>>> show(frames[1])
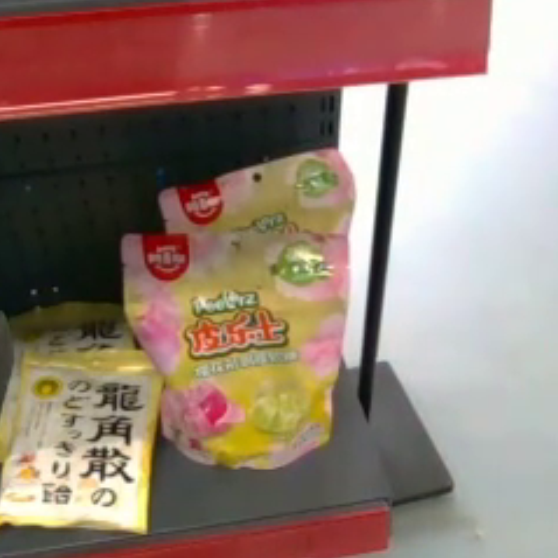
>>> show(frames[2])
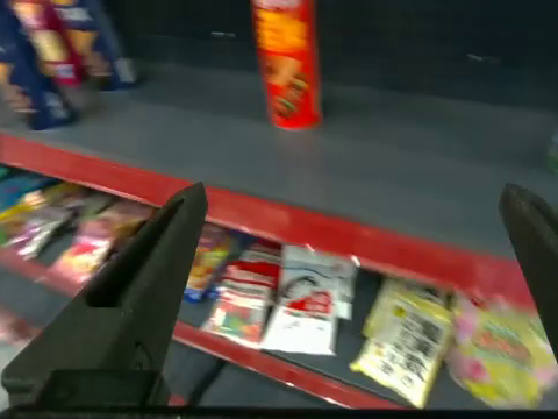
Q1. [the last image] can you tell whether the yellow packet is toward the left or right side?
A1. Right.

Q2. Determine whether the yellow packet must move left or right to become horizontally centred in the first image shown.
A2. Right.

